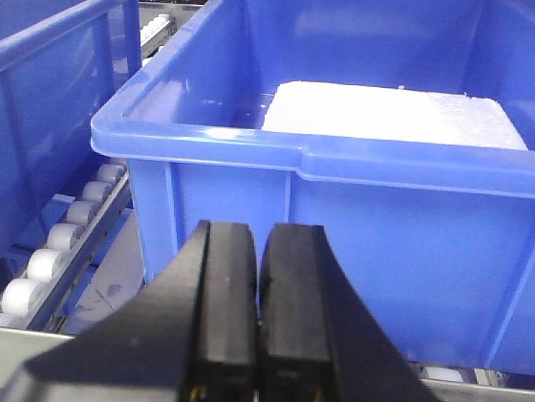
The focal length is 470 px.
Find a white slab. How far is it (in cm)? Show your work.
Position in the image: (391, 116)
Edge pixels: (269, 105), (512, 123)
Apparent span = √((512 − 269)² + (123 − 105)²) = 244 px
Actual span ≈ 24.4 cm
Distance from the camera = focal length × actual span / apparent span = 470 × 24.4 / 244 = 47.0 cm
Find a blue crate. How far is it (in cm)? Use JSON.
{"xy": [353, 201], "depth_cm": 26.2}
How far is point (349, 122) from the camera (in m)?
0.48
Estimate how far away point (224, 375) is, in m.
0.07
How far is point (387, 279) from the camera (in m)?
0.29
